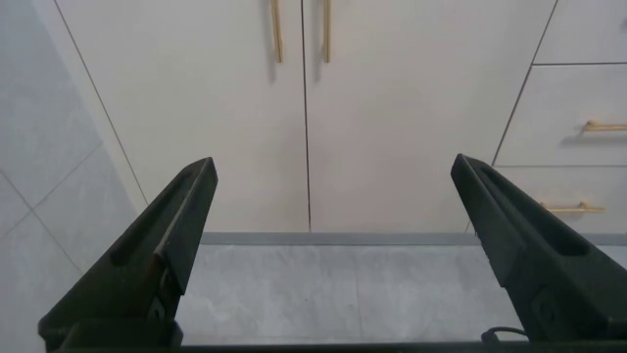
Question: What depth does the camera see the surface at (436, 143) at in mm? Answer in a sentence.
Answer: The distance from the camera to the surface at (436, 143) comes out to 685 mm.

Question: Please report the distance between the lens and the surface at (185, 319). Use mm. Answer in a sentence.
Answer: The distance from the camera to the surface at (185, 319) is 806 mm.

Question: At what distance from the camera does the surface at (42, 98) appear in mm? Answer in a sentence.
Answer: Along the camera's viewing axis, the surface at (42, 98) is 528 mm out.

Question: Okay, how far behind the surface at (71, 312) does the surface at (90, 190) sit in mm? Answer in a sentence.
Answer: Measured from the camera, the surface at (90, 190) sits behind the surface at (71, 312) by 578 mm.

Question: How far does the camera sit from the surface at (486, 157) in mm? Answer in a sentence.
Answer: From the lens, the surface at (486, 157) is about 704 mm away.

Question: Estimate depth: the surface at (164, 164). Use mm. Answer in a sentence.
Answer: Looking through the camera, the surface at (164, 164) is about 716 mm away.

